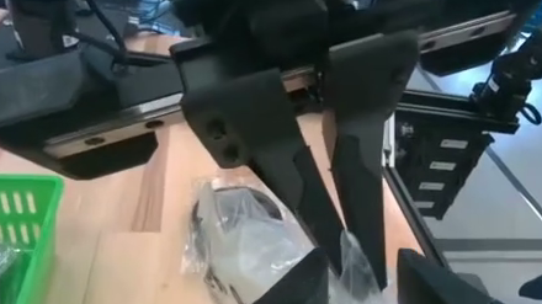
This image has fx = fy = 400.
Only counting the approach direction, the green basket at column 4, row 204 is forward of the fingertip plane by 14 cm.
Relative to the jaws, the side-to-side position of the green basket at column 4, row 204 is 22 cm left.
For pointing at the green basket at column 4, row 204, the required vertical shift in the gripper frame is down.
